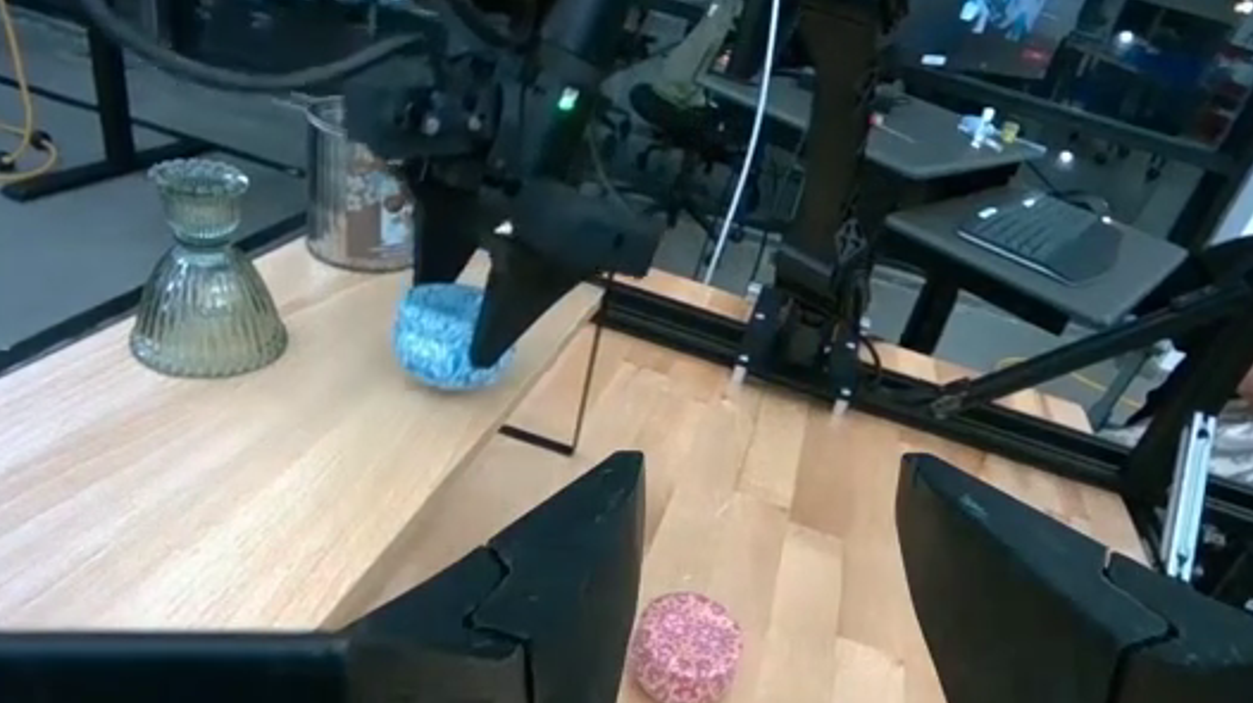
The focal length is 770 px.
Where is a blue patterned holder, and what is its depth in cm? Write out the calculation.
Location: (439, 308)
Opposite edges: (453, 284), (453, 389)
Span in the image = 389 − 284 = 105 px
True span ≈ 5.7 cm
Depth = focal length × true span / span in the image = 770 × 5.7 / 105 = 41.8 cm
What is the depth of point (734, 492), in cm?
63.0
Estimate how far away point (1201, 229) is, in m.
3.46
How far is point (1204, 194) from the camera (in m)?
3.41
